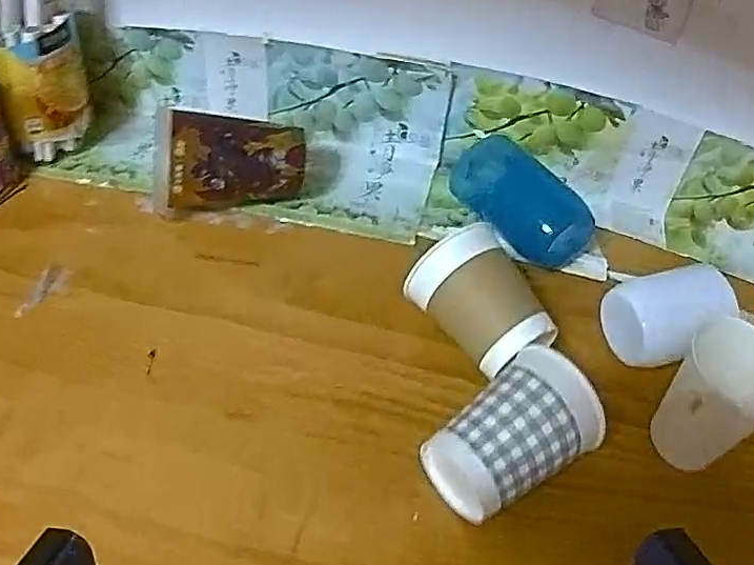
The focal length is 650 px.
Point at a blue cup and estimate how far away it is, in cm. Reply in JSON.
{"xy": [522, 202], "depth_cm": 45.4}
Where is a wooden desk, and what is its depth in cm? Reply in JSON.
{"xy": [167, 489], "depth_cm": 35.3}
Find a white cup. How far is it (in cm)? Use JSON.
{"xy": [667, 313], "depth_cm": 39.5}
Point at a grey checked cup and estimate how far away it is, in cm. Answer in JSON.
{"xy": [511, 434], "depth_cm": 32.3}
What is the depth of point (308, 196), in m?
0.513
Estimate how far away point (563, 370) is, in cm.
33.5
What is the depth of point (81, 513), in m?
0.338
